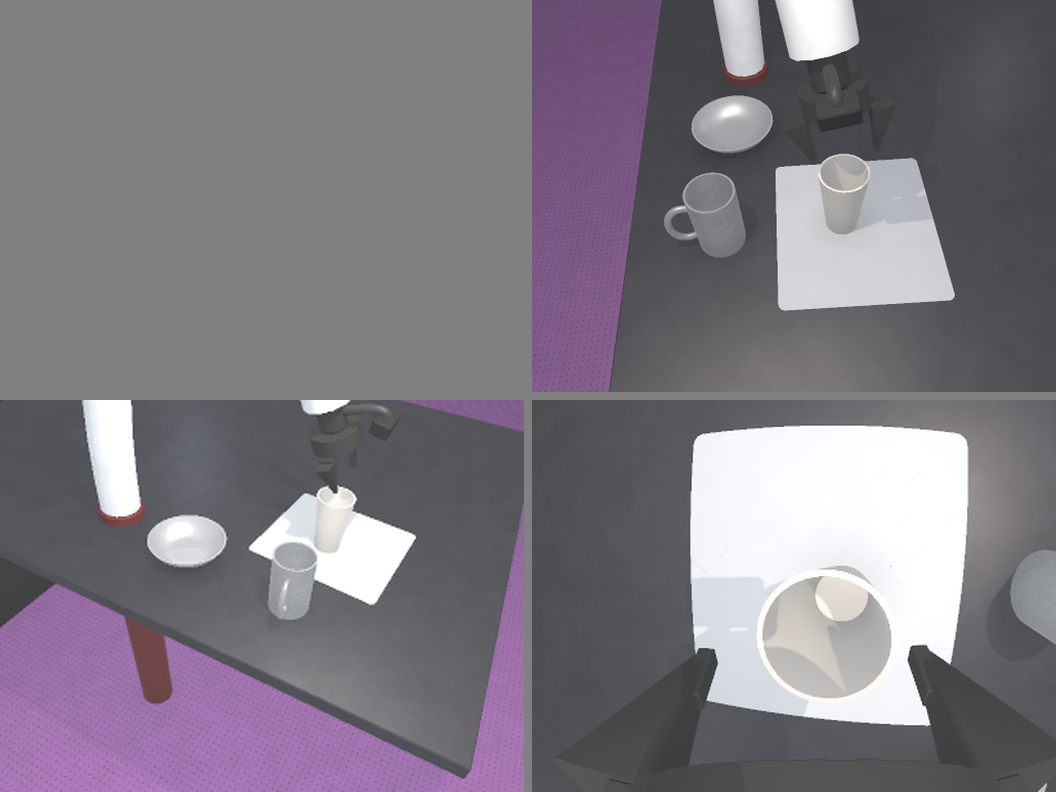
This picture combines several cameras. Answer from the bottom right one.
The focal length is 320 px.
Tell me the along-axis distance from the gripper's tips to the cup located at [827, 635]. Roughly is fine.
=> 0.10 m.
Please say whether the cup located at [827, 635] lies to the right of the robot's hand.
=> Yes.
